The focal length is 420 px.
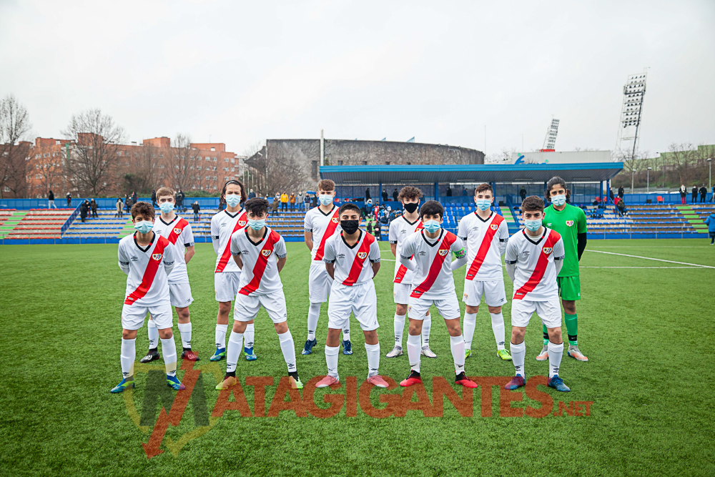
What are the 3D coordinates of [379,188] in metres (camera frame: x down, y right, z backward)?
(-4.58, 2.00, -38.09)

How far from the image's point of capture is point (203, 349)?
20.1 feet

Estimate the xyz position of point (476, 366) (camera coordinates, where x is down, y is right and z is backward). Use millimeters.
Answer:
(1650, 1535, -5367)

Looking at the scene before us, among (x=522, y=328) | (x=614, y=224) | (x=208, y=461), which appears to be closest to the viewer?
(x=208, y=461)

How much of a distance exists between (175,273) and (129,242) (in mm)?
1191

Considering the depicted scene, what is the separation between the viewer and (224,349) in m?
5.73

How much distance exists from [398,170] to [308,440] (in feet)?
98.6

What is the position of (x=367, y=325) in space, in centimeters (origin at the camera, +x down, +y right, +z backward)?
(96, 11, -459)

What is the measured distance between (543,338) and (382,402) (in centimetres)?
340

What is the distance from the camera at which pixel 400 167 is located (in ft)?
106

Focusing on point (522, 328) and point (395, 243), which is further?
point (395, 243)

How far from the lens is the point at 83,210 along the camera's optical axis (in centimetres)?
3409

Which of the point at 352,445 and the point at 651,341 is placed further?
the point at 651,341

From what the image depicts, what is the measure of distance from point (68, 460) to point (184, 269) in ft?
9.14

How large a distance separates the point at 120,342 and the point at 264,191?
49.9m

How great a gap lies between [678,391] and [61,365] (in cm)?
743

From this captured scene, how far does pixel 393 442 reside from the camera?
3.57 meters

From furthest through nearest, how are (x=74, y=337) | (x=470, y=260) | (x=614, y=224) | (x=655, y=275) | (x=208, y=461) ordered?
(x=614, y=224) > (x=655, y=275) > (x=74, y=337) > (x=470, y=260) > (x=208, y=461)

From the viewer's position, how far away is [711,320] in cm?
749

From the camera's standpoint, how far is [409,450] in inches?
135

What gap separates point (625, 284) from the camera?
1101 centimetres

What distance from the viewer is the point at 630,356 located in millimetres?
5637

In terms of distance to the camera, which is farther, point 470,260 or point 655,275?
point 655,275
